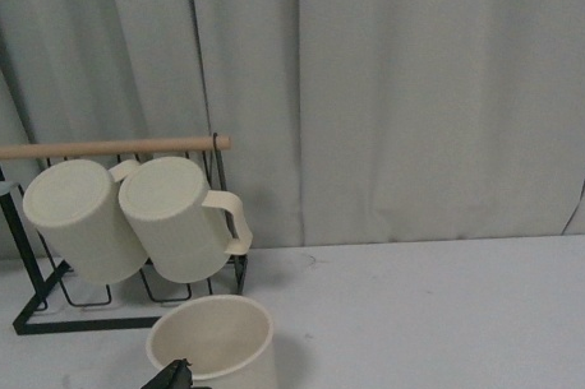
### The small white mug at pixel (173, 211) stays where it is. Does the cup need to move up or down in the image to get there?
Up

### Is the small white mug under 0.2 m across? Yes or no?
Yes

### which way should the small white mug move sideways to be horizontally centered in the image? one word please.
Right

